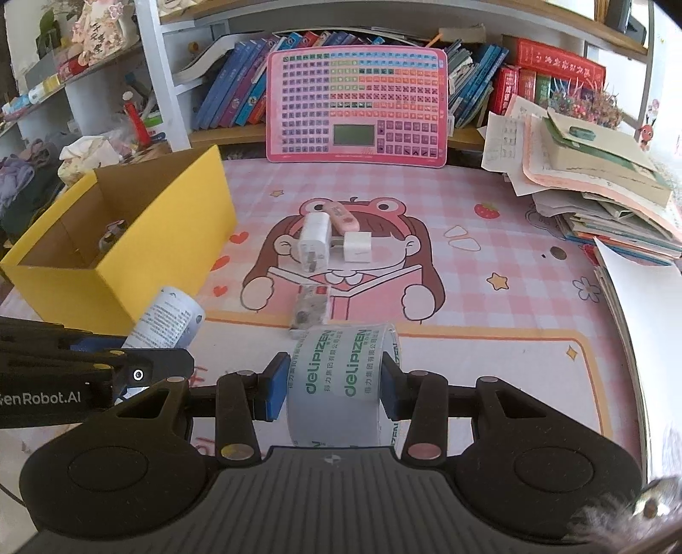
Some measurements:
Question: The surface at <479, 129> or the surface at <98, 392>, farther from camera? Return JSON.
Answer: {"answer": "surface at <479, 129>"}

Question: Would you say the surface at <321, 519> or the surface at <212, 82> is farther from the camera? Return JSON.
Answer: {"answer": "surface at <212, 82>"}

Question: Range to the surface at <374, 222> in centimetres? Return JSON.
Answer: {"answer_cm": 39.4}

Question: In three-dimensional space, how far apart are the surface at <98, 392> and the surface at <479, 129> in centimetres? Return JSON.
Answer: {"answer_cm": 57.9}

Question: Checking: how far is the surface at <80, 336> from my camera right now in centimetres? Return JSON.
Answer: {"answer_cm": 13.3}

